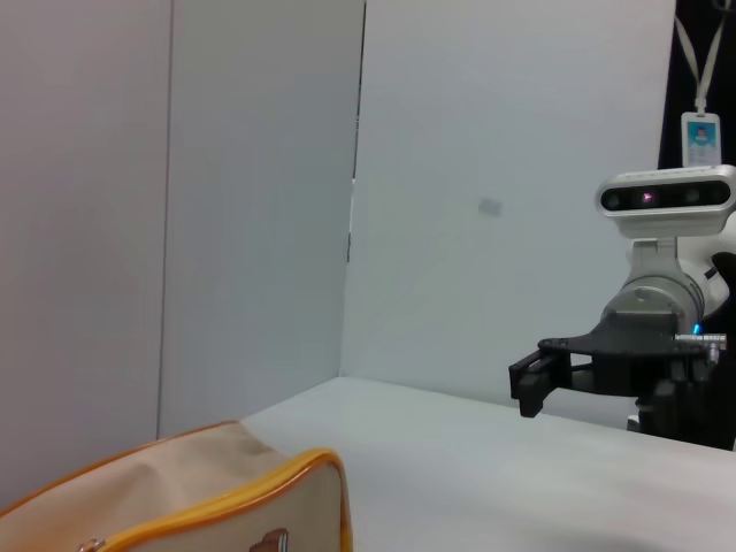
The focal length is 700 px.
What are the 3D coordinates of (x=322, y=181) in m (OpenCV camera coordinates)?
(-0.052, -0.136, 0.967)

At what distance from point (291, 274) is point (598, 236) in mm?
408

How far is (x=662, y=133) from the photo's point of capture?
0.900 m

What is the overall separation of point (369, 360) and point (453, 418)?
0.186 m

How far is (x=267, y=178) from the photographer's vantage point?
0.841 m

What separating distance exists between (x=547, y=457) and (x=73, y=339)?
0.521m

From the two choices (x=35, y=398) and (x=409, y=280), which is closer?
(x=35, y=398)

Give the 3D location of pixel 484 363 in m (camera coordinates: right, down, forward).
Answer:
(0.177, 0.121, 0.997)

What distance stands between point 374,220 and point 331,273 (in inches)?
3.99

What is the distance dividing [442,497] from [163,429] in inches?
11.48

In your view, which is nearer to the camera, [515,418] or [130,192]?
[130,192]

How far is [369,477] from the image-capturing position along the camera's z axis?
2.322 ft

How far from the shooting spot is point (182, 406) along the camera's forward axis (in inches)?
29.60

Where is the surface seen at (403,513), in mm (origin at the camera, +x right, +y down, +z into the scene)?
(38, 211, 634)

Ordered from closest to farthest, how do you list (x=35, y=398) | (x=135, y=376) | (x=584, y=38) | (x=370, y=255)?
(x=35, y=398) < (x=135, y=376) < (x=584, y=38) < (x=370, y=255)

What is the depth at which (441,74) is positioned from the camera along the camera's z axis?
3.227ft

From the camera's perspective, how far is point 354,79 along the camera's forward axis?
3.319 feet

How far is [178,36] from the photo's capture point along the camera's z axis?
671 mm

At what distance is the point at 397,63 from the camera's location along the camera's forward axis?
1.004m

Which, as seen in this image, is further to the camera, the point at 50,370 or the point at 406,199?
the point at 406,199

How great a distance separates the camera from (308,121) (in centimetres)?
91.2

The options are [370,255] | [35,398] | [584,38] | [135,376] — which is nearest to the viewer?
[35,398]

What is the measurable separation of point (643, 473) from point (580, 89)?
1.588 feet
